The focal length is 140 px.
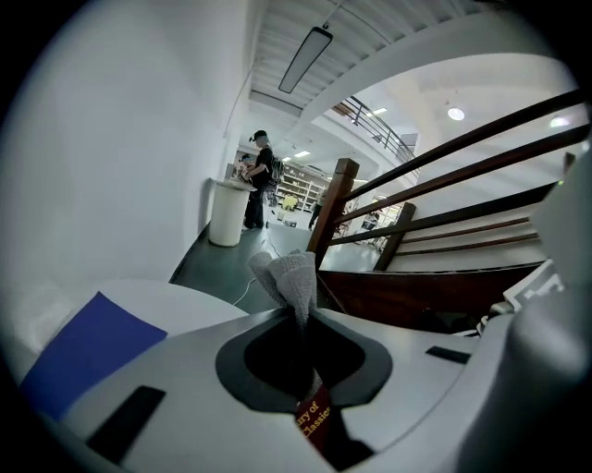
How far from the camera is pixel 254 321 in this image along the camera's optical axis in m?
0.08

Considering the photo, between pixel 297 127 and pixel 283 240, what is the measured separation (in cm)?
297.8

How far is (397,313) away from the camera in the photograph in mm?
699

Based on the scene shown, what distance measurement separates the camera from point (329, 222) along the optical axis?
50.64 inches

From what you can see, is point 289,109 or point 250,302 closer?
point 250,302

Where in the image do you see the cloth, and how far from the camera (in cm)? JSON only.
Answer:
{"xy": [290, 281], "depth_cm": 9.7}

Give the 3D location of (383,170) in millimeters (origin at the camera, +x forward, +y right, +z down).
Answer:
(3484, 2494, -2000)

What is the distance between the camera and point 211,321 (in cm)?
17.3

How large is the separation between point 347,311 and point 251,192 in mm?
2042

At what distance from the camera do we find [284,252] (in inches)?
79.54

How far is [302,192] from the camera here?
511.1 cm

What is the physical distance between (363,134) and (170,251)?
4.20 m

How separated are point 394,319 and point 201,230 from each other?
2065mm

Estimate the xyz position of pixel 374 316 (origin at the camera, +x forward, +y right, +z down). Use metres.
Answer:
(0.838, 0.534, 0.547)

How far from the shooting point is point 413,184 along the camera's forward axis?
152.55 inches

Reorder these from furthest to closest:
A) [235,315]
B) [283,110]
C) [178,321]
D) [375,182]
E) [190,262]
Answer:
1. [283,110]
2. [190,262]
3. [375,182]
4. [235,315]
5. [178,321]

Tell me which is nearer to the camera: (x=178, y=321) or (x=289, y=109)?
(x=178, y=321)

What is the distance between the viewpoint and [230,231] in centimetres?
155.5

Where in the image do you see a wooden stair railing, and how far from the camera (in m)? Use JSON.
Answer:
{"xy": [332, 213], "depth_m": 1.259}
